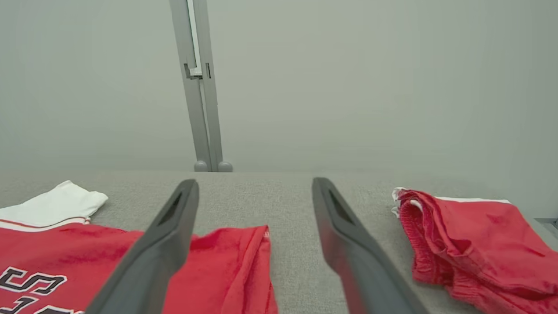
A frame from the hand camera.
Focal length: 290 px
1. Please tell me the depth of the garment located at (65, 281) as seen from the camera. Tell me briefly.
Measured from the camera, the garment located at (65, 281) is 25.3cm away.
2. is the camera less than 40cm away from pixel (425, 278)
yes
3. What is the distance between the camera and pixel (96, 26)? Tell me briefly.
The range from the camera to pixel (96, 26) is 64.1cm.
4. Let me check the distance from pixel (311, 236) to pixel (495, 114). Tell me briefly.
The Euclidean distance from pixel (311, 236) to pixel (495, 114) measures 62.2cm.
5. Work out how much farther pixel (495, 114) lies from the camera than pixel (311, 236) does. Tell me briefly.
The distance from the camera to pixel (495, 114) exceeds that to pixel (311, 236) by 37.4cm.
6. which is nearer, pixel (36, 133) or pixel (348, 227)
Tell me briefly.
Between pixel (36, 133) and pixel (348, 227), the one that comes first in depth is pixel (348, 227).
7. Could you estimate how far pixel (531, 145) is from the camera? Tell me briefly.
From where the picture was taken, pixel (531, 145) is about 74.0cm away.
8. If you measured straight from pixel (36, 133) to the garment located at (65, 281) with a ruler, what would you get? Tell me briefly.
The distance from pixel (36, 133) to the garment located at (65, 281) is 76.1cm.
